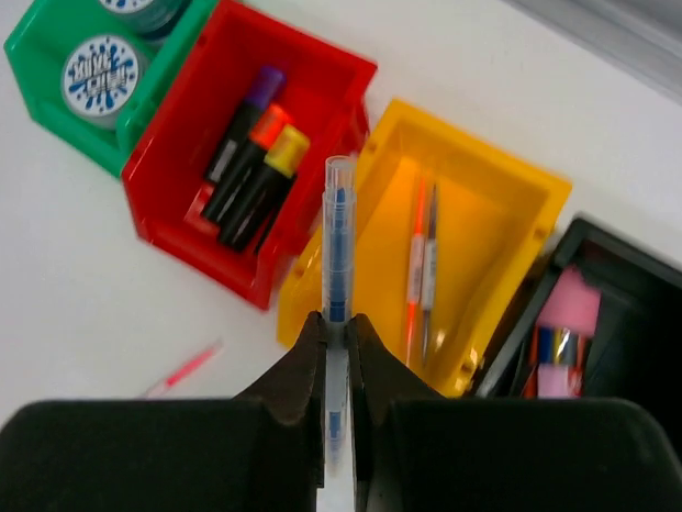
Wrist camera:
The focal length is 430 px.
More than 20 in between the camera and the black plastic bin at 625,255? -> No.
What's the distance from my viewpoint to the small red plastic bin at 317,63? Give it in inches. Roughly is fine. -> 11 in.
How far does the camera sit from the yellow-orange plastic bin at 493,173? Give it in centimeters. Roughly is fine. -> 27 cm.
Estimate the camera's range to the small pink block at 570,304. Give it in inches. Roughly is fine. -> 11 in.
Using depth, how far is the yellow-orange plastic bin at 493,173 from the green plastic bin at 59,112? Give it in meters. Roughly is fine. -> 0.33 m.
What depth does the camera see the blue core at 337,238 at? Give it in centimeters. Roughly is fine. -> 12 cm.
